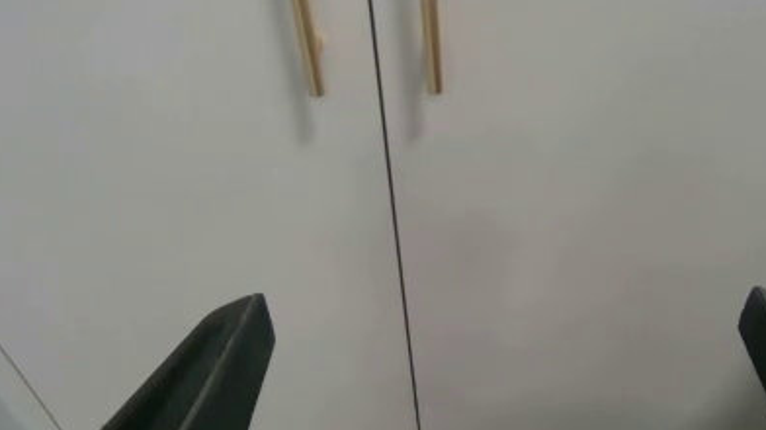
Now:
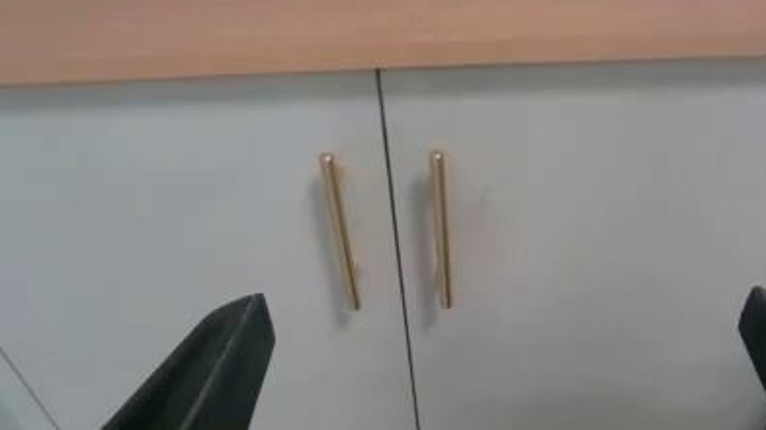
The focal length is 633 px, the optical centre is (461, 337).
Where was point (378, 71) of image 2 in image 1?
out of view
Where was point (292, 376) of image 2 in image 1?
[246, 214]
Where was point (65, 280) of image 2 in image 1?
out of view
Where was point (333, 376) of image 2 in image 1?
[297, 214]
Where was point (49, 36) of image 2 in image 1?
out of view
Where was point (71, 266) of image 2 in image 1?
out of view
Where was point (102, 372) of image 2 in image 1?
[13, 209]
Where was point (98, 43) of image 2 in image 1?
out of view
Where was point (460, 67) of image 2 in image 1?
out of view
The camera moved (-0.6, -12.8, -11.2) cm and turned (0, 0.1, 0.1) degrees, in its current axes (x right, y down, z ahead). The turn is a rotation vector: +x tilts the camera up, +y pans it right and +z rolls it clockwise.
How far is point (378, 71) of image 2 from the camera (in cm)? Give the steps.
In image 1: out of view, so can't triangulate
Depth by eye: about 39.3 cm
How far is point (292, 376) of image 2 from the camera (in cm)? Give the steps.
In image 1: (246, 214)
Lens distortion: small
Corrected for the turn = (246, 214) rotated by (0, -0.1, -0.1) degrees = (245, 214)
Shift in y = 214 - 376 = -162 px
Pixels from centre = 214 - 337 = -123 px
Depth = (focal length * move down - pixels from centre * move ahead) / shift = (633 * (-12.8) - (-123) * (-11.2)) / (-162) = (-8102.4 - 1377.6) / (-162) = -9480 / (-162) = 58.5 cm
